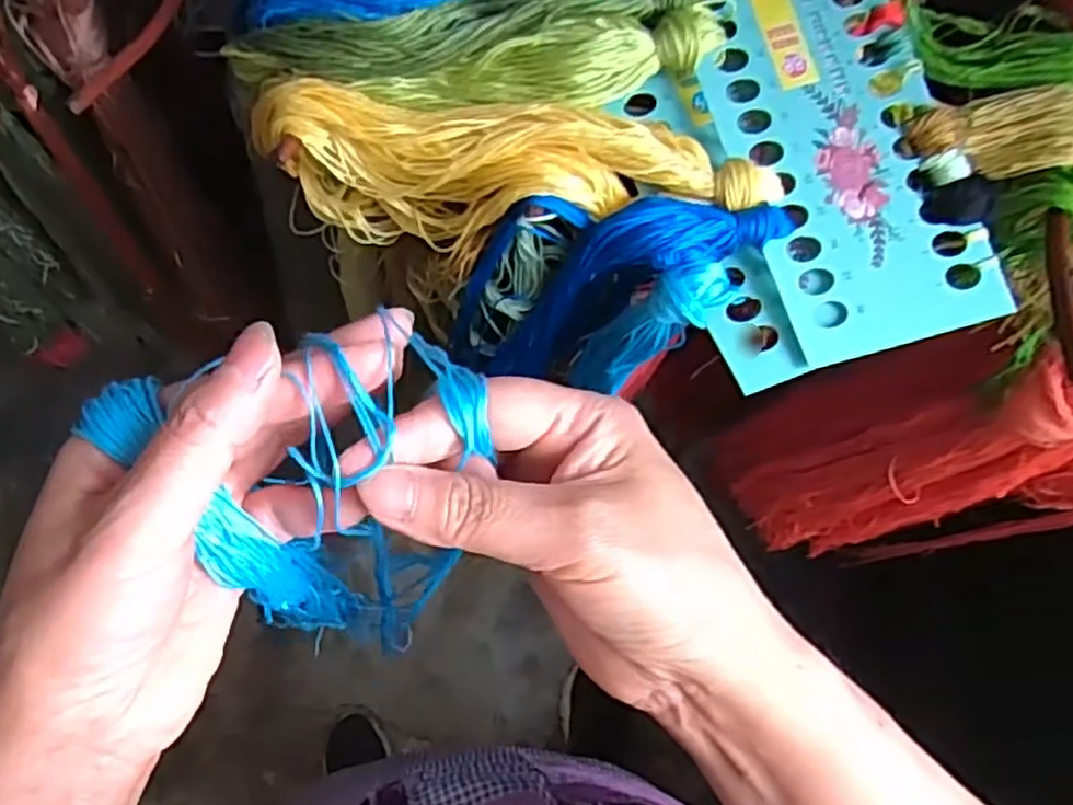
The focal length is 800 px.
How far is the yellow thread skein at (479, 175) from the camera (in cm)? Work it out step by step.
Edges: (250, 135), (781, 196)
Real size ≈ 21.7 cm
Size in pixels = √((781 − 250)² + (196 − 135)²) = 534 px
Depth = focal length × real size ÷ size in pixels = 800 × 21.7 ÷ 534 = 32.5 cm
